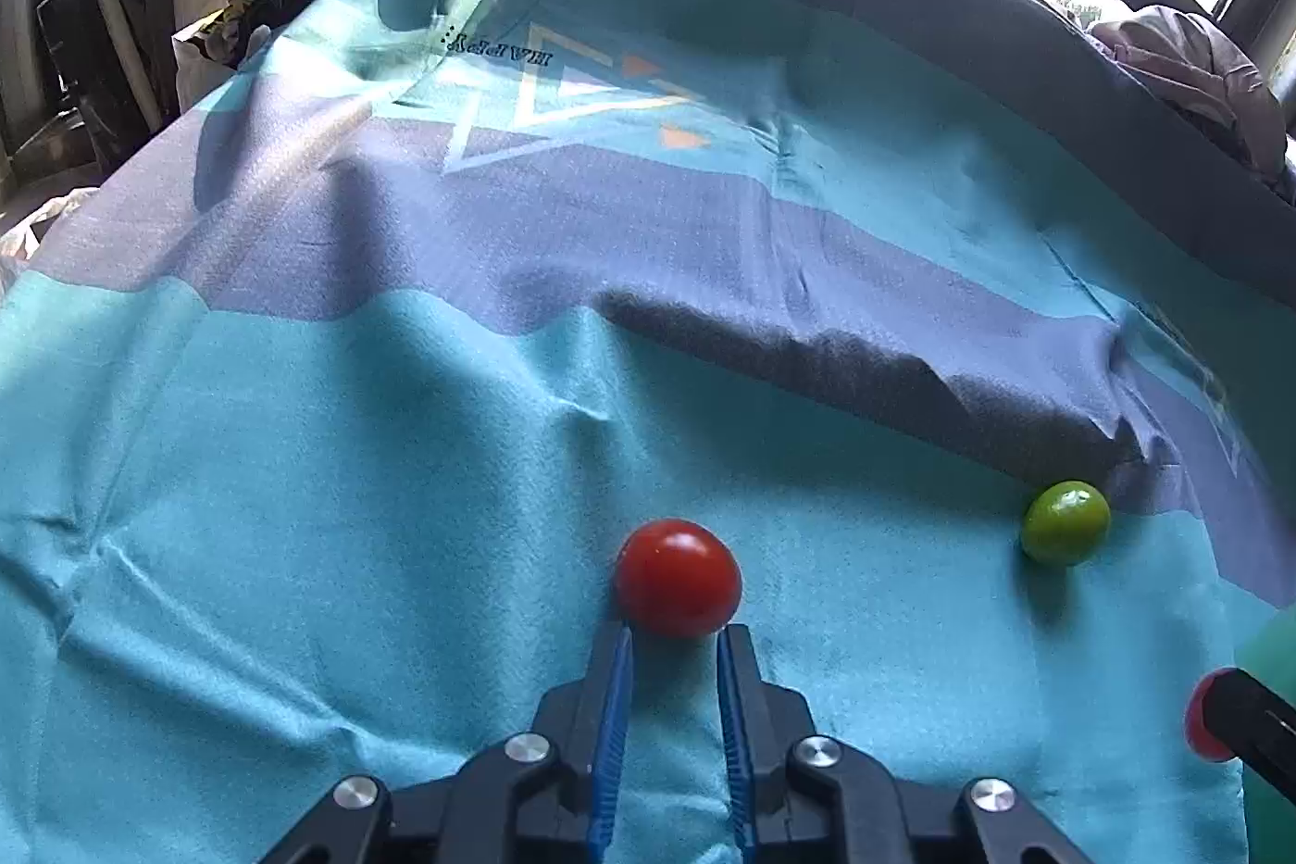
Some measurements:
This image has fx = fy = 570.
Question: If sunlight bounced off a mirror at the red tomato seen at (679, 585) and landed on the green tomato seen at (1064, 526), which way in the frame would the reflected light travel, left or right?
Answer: right

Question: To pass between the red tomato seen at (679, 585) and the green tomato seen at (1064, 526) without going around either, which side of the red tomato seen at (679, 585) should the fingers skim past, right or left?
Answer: right

